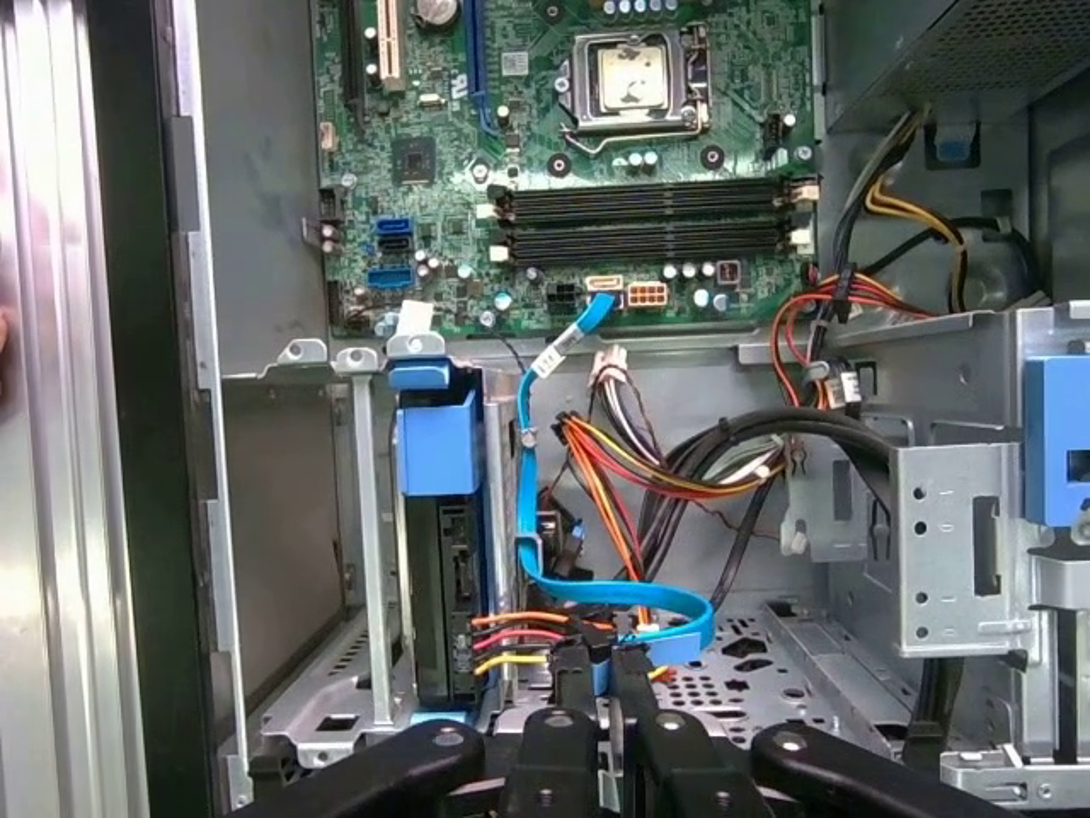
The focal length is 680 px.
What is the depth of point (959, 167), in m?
0.337
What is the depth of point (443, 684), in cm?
20.9
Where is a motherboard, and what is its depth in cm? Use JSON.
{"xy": [528, 157], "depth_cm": 33.7}
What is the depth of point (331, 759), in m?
0.207
